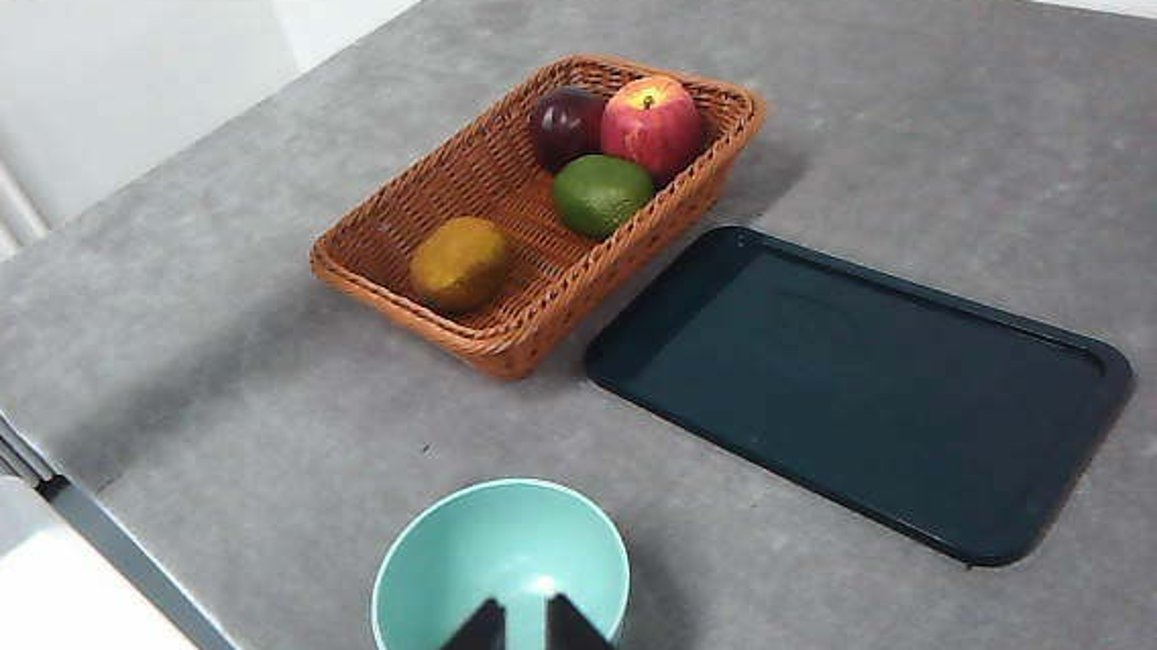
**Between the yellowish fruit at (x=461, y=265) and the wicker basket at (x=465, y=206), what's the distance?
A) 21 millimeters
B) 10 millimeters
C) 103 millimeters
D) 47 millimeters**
C

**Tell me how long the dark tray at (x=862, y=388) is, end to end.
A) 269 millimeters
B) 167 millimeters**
A

